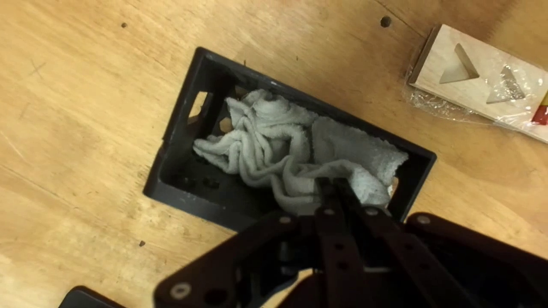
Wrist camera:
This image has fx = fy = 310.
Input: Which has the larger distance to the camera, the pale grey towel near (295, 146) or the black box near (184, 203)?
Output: The pale grey towel.
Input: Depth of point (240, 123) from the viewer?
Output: 0.234 m.
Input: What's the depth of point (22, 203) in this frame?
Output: 0.289 m.
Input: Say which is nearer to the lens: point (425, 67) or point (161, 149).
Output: Point (161, 149).
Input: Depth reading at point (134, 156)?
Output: 0.287 m.
